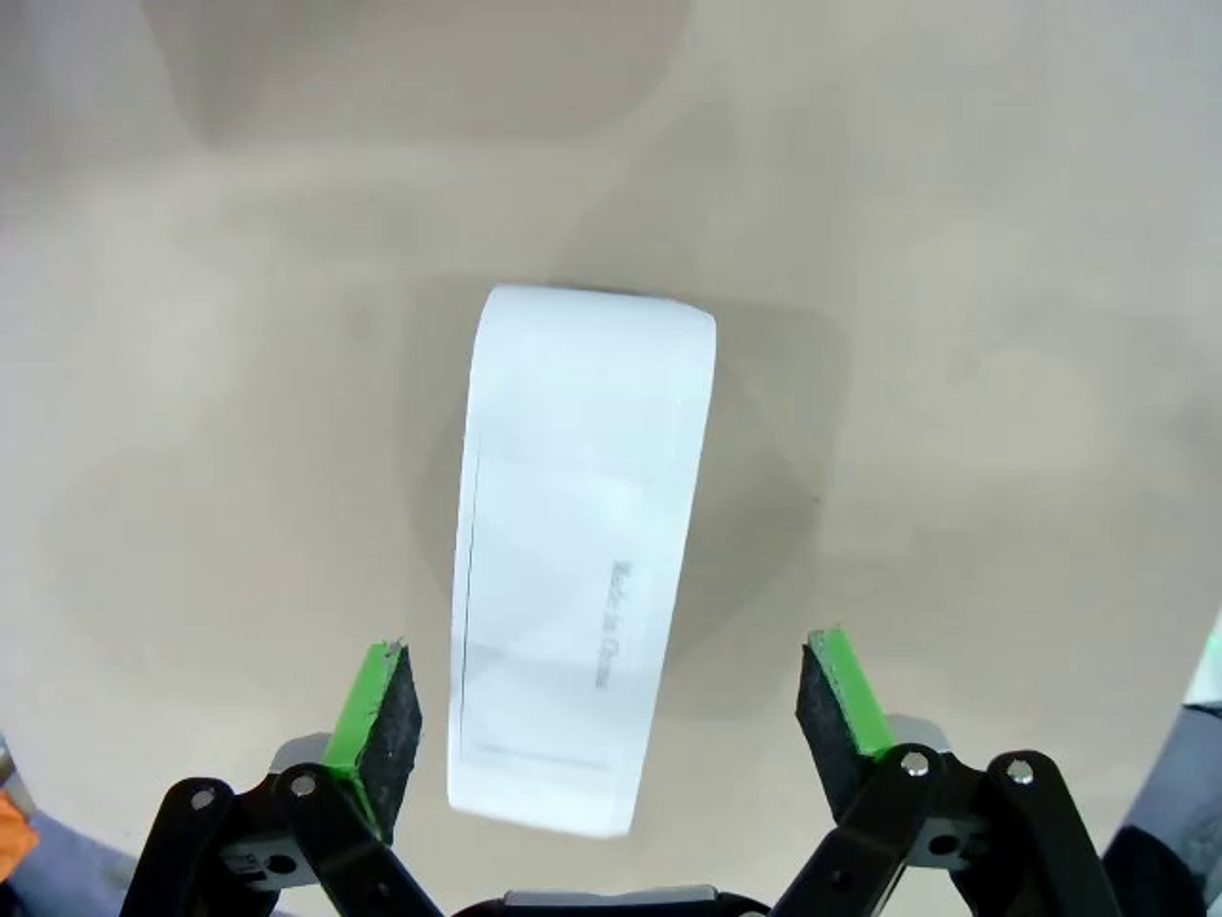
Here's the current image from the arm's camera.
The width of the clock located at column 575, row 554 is 4.5 cm.
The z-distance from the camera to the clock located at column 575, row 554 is 13.4 cm.
